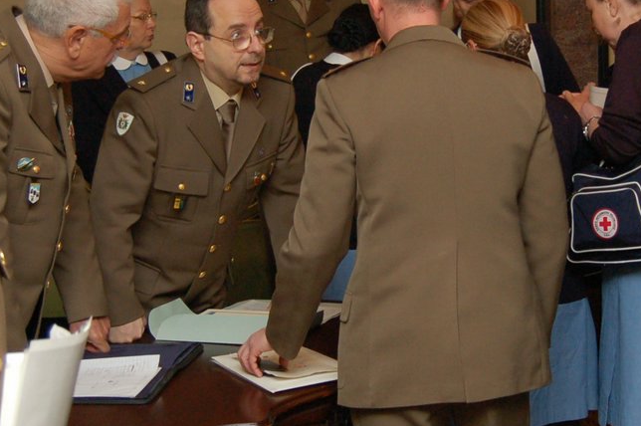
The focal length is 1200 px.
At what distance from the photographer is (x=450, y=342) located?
275cm

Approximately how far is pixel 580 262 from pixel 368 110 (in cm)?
121

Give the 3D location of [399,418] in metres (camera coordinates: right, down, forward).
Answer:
(0.19, 0.48, 2.79)

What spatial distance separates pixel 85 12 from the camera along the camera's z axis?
321cm

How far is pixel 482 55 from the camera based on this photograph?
113 inches

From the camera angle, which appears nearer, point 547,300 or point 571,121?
point 547,300

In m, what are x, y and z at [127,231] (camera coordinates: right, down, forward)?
(-0.56, 0.05, 3.57)

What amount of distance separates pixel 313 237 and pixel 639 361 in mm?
1410

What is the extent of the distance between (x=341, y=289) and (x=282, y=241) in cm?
59

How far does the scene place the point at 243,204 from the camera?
376 cm

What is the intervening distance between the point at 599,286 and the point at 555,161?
125 cm

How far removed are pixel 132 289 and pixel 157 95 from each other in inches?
23.0

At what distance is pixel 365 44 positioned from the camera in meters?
4.47

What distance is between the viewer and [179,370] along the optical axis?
9.96 ft

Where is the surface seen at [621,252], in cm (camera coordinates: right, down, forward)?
(92, 12, 357)

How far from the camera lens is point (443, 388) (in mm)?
2741

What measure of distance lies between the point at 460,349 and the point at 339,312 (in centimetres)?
57

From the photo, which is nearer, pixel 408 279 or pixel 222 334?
pixel 408 279

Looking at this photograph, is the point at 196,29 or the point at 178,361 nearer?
the point at 178,361

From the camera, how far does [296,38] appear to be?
734cm

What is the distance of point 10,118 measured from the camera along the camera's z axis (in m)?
3.14
